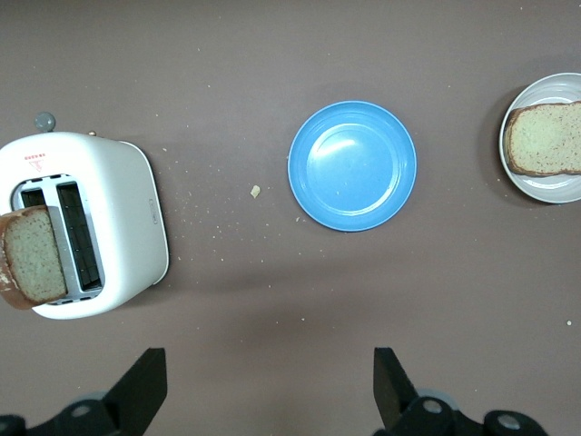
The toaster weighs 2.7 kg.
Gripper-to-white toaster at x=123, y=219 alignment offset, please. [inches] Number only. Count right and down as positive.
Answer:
-7.8, -1.6
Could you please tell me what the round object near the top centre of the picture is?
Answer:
It is a blue plate.
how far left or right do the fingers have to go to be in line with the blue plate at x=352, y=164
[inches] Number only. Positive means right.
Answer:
4.1
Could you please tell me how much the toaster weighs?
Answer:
2.7 kg
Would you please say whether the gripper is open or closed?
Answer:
The gripper is open.
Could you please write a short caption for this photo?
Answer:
A gripper is held above a crumb-strewn table with kitchen items and bread on it.
